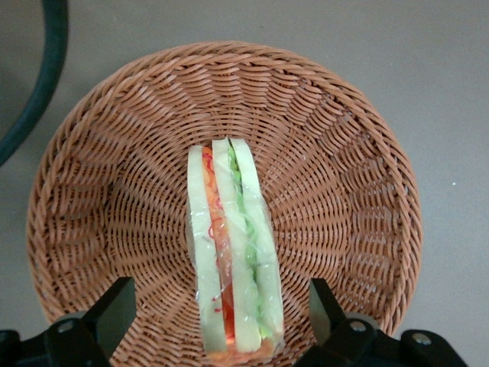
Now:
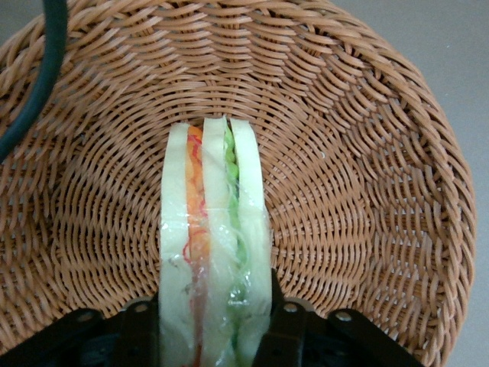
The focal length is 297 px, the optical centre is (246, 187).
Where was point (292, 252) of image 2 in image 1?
[288, 233]
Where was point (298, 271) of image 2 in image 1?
[295, 248]
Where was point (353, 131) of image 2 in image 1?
[324, 137]
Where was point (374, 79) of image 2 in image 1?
[330, 100]
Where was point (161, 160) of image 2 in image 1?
[184, 174]
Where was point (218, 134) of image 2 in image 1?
[223, 150]
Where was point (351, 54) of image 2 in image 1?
[311, 85]
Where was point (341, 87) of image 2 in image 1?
[309, 107]
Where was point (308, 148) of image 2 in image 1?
[292, 153]
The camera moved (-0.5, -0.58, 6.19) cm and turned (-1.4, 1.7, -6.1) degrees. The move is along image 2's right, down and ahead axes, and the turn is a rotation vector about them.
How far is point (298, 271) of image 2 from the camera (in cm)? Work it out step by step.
Match in image 1: (295, 248)
Lens distortion: small
With the camera's turn undone = (295, 248) rotated by (1.4, -1.7, 6.1) degrees = (279, 245)
Parallax in y = 245 - 271 = -26 px
Pixels from centre = 245 - 187 = 58 px
Depth = (focal length · move down - pixels from centre · move ahead) / parallax = (297 · (-0.58) - 58 · 6.19) / (-26) = (-172.26 - 359.02) / (-26) = -531.28 / (-26) = 20.4 cm
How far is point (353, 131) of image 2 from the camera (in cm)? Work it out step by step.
Match in image 1: (324, 137)
Lens distortion: small
With the camera's turn undone = (324, 137) rotated by (1.4, -1.7, 6.1) degrees = (320, 138)
Parallax in x = 320 - 353 = -33 px
Pixels from centre = 320 - 246 = 74 px
Depth = (focal length · move right - pixels from centre · move ahead) / parallax = (297 · (-0.5) - 74 · 6.19) / (-33) = (-148.5 - 458.06) / (-33) = -606.56 / (-33) = 18.4 cm
